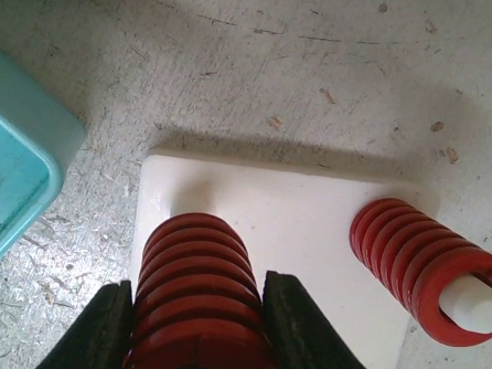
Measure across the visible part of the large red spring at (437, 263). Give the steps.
True size ~ 2.8 cm
Opposite edges: (399, 302), (462, 238)
Size in pixels = sqrt((462 - 399)**2 + (302 - 238)**2) = 90 px
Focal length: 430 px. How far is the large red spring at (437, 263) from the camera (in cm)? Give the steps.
Distance from the camera = focal length * true size / size in pixels = 430 * 2.8 / 90 = 13.4 cm
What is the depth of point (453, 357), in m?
0.202
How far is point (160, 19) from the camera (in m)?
0.167
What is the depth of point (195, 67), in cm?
17.1
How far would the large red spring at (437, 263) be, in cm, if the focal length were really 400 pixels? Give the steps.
Distance from the camera = focal length * true size / size in pixels = 400 * 2.8 / 90 = 12.4 cm
